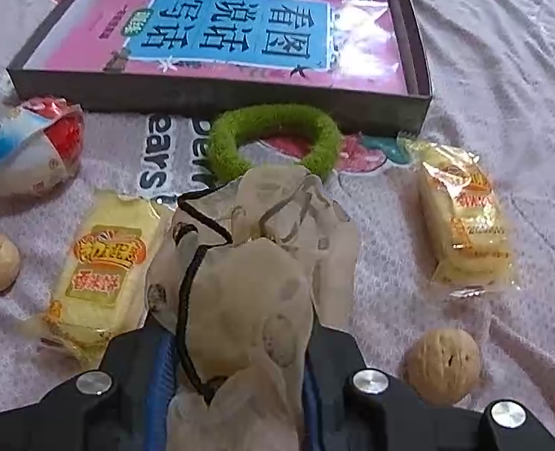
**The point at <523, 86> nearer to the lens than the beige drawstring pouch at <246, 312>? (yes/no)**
No

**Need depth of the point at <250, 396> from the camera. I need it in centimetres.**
8.9cm

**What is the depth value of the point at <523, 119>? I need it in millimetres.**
306mm

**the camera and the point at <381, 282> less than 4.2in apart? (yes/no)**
No

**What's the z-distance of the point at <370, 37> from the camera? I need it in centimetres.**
35.8cm

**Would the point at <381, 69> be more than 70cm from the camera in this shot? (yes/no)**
No

